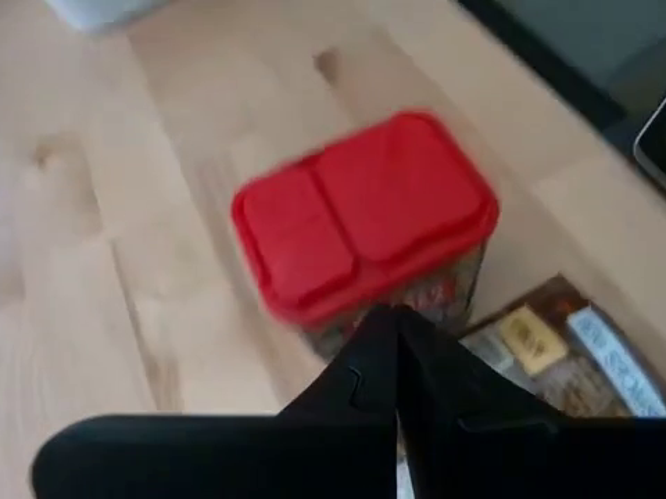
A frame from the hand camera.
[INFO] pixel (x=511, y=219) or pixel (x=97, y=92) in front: Pixel (x=511, y=219)
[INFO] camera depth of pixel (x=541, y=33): 23.9 cm
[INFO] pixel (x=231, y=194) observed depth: 22.9 cm
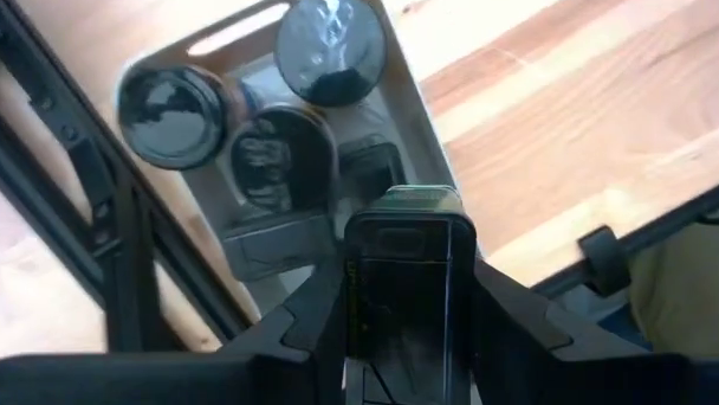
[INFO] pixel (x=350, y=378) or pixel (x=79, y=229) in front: Pixel (x=350, y=378)
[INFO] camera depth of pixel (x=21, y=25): 23.1 cm
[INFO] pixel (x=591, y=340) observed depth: 5.9 cm
